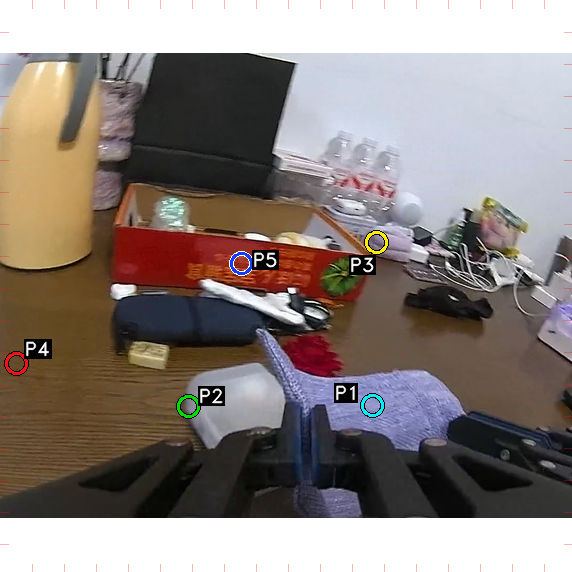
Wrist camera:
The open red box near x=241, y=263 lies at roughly 45.4 cm from the camera.
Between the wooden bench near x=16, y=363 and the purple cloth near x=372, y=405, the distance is 28.0 cm.
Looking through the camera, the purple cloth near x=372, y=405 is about 19.8 cm away.
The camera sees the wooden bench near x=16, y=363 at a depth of 26.3 cm.
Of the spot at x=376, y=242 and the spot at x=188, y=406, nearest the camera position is the spot at x=188, y=406.
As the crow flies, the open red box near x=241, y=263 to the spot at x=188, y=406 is 22.5 cm.
